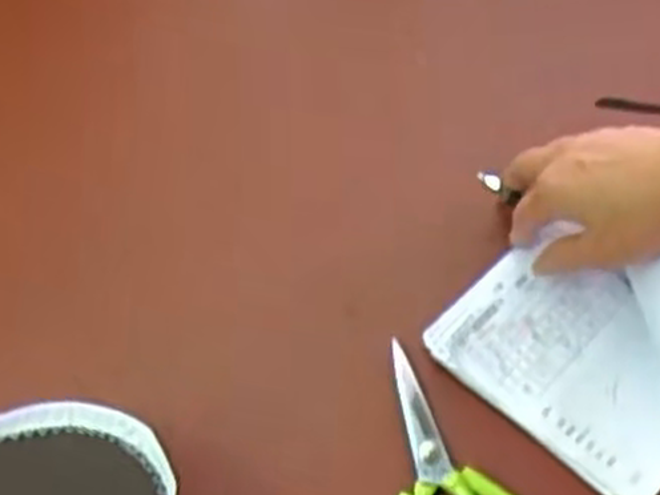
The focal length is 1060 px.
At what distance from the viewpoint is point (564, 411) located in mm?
628

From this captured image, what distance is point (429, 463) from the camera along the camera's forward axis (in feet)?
2.03

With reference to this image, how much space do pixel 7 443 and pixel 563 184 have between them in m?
0.34

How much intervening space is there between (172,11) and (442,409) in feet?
1.19

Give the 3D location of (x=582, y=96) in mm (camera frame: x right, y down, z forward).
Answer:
(186, -111, 780)

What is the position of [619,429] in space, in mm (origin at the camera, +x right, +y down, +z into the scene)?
(170, 107, 621)

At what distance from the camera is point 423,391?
0.65 meters

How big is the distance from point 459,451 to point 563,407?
0.228ft

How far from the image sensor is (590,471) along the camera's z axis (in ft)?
2.00

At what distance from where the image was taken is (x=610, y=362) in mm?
648

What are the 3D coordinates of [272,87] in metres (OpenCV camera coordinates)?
(-0.042, -0.115, 0.764)

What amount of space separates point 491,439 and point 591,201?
0.15m

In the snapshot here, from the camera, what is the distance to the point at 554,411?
629 millimetres

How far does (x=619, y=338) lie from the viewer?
0.66 m

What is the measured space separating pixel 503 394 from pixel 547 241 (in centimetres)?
9.7

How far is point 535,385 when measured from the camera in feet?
2.10

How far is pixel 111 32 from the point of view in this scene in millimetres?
794
